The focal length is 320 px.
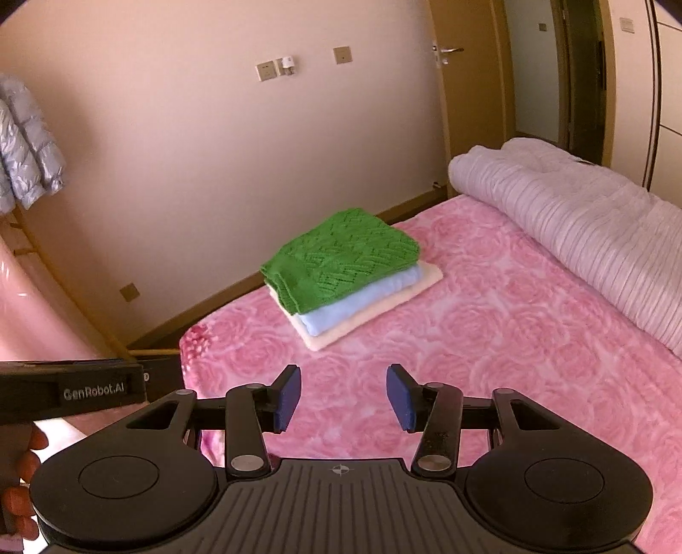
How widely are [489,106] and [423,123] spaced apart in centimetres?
46.9

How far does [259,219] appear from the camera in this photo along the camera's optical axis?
4.790 ft

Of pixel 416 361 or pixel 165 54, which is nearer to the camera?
pixel 416 361

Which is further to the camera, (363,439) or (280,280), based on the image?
(280,280)

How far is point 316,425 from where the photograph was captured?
18.80 inches

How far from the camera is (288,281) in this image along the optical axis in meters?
0.579

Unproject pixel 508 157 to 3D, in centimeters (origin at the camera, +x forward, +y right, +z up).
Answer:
(80.1, 50.9, 42.4)

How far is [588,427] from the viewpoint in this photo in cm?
36.7

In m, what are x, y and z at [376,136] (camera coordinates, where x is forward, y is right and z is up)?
(1.503, 0.187, 0.844)

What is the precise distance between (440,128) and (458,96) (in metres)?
0.277

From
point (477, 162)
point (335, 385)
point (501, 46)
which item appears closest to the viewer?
point (335, 385)

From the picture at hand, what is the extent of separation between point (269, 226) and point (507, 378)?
1.303m

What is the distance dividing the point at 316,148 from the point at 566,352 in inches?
52.66

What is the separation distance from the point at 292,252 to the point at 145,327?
1.221 m

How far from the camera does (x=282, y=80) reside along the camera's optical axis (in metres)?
1.127

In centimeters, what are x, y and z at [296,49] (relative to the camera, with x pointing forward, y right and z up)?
(105.8, -19.5, 107.7)

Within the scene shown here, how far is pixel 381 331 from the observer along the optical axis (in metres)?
0.611

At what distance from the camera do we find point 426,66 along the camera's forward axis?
1365 millimetres

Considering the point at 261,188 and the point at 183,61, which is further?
the point at 261,188

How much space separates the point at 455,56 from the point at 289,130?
0.972 metres

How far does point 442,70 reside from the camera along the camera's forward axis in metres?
1.247

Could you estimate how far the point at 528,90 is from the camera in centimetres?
202.1

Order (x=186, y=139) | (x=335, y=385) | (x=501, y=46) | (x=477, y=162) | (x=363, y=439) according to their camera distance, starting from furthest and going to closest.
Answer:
1. (x=501, y=46)
2. (x=186, y=139)
3. (x=477, y=162)
4. (x=335, y=385)
5. (x=363, y=439)
